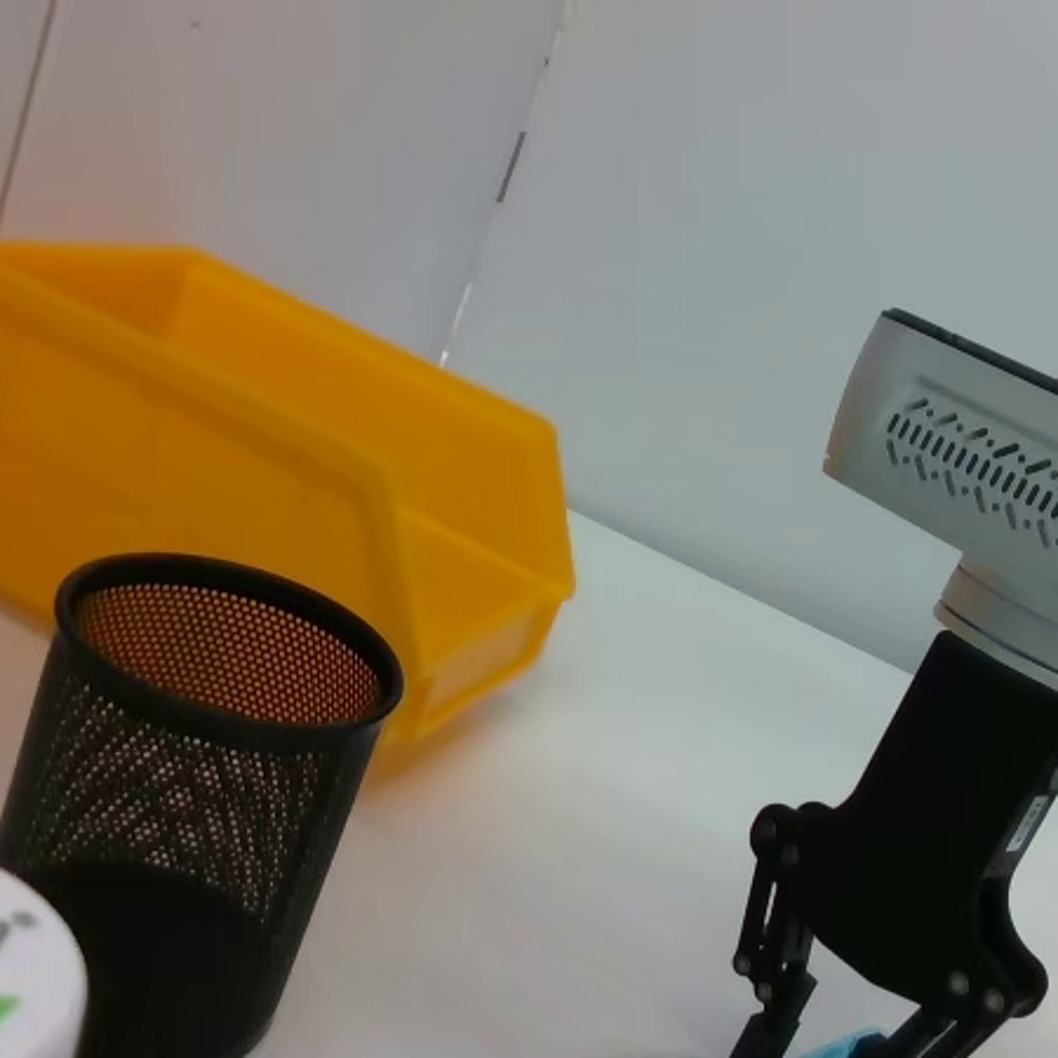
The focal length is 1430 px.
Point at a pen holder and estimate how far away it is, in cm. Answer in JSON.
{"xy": [189, 814], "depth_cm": 32.5}
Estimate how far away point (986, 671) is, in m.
0.344
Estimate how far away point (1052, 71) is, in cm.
77.9
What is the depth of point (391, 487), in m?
0.459
